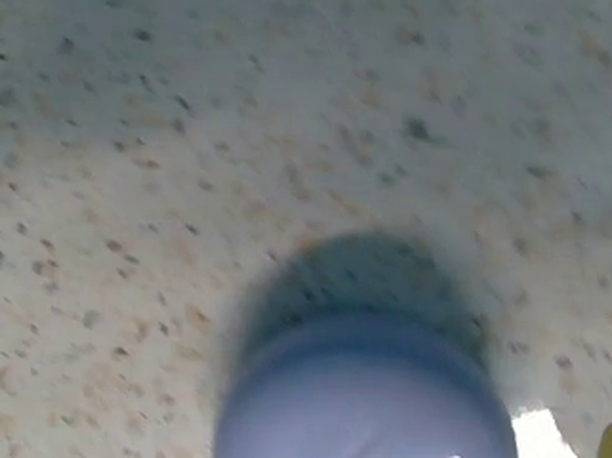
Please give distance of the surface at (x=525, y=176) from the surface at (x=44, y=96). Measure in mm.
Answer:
83 mm
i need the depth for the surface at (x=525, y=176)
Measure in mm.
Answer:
125 mm
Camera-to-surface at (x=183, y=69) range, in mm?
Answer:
124 mm
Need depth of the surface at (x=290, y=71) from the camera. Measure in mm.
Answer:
123 mm
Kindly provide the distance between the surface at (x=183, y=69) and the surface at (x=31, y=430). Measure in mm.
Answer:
76 mm
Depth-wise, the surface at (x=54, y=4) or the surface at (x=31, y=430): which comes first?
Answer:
The surface at (x=54, y=4)
